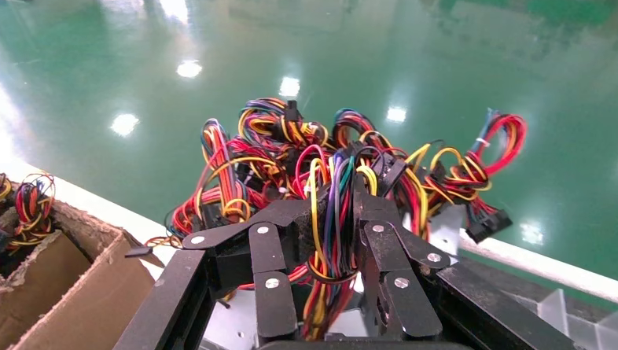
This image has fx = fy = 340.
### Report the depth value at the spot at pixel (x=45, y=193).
409 millimeters.

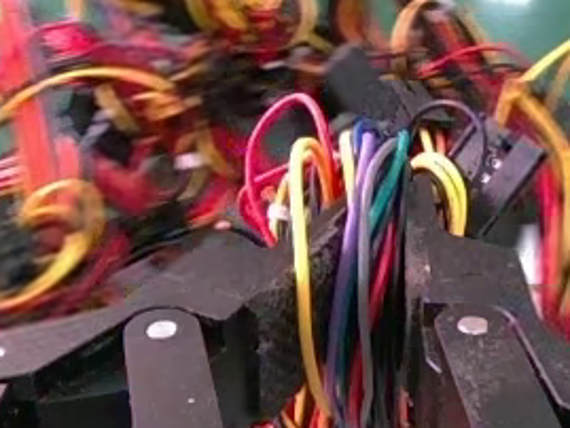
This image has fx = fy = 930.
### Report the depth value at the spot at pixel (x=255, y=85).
351 millimeters.

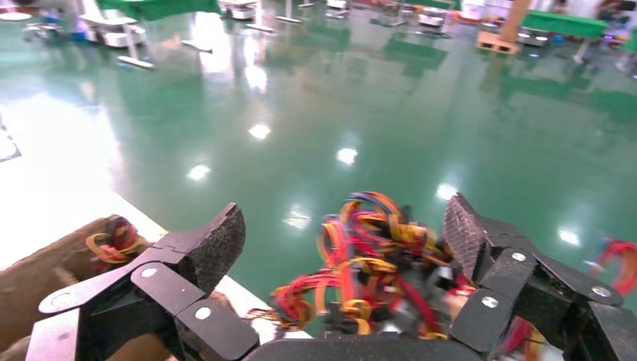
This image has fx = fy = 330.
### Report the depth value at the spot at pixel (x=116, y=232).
448 millimeters.

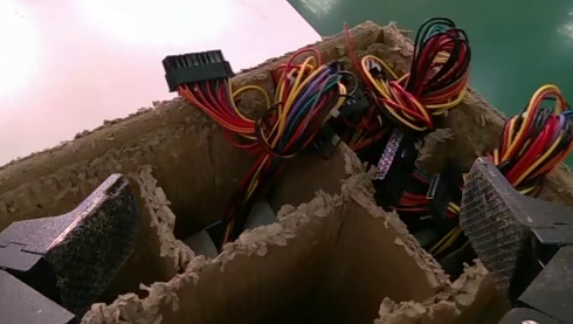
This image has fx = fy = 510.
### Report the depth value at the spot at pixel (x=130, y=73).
733 millimeters.

